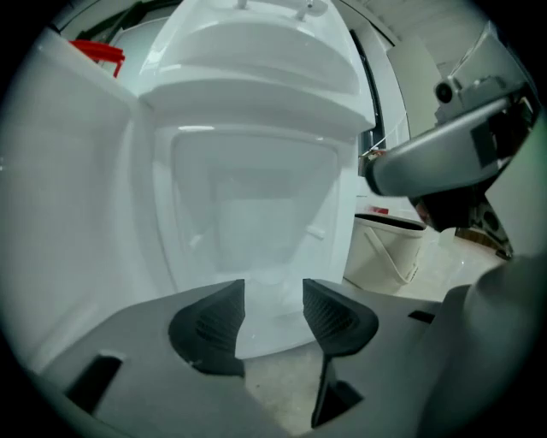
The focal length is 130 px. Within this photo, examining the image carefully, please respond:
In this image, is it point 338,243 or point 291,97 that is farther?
point 338,243

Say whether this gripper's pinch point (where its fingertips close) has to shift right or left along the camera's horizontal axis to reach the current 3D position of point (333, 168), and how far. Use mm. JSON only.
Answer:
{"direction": "right", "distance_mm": 88}

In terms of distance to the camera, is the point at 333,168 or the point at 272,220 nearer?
the point at 333,168

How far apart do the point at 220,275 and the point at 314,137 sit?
1.217ft

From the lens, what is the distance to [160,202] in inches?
4.65

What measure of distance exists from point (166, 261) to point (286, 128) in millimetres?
226

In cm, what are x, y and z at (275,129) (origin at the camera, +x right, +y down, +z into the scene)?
(0.2, -10.9, 14.1)

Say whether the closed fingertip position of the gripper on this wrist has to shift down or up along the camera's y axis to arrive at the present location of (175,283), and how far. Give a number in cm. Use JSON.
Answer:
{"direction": "down", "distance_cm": 3.8}

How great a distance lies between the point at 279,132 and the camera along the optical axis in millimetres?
144

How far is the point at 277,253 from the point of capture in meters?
0.35

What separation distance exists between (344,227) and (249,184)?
0.740 feet

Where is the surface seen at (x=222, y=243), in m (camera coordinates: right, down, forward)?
(-0.130, 0.065, 0.311)

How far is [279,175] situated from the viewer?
0.31 meters

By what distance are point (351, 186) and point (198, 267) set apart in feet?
0.96

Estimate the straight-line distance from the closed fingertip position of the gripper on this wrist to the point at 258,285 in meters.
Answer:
0.28

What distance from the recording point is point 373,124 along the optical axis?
0.423ft

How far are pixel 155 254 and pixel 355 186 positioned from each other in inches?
11.67

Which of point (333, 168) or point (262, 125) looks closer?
point (262, 125)

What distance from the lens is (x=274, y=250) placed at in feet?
1.16

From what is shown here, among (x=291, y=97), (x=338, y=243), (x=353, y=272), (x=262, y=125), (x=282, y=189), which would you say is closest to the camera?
(x=291, y=97)

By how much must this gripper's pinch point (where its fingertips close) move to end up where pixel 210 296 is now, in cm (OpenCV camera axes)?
(-4.3, -1.0, -5.0)

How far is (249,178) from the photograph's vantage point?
29.8cm

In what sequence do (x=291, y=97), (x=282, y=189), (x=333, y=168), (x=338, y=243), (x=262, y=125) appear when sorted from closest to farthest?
(x=291, y=97), (x=262, y=125), (x=333, y=168), (x=338, y=243), (x=282, y=189)

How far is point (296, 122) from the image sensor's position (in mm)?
139

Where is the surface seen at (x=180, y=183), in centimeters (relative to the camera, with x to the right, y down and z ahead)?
(-11.8, -4.4, 14.0)

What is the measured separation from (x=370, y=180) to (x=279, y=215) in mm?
278

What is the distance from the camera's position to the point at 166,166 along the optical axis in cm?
11.5
